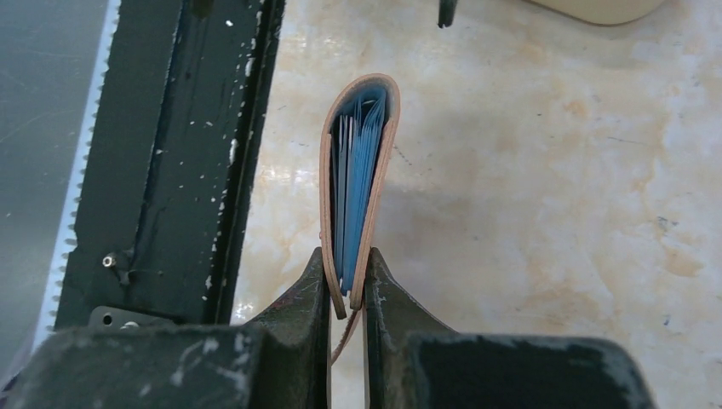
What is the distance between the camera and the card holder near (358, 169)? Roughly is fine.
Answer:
Approximately 12 cm
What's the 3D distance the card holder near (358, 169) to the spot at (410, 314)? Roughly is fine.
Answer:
Approximately 5 cm
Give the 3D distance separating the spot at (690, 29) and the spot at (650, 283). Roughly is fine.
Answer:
Approximately 16 cm
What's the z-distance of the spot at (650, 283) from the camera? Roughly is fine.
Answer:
Approximately 22 cm
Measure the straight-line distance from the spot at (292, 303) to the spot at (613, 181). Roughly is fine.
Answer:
Approximately 23 cm
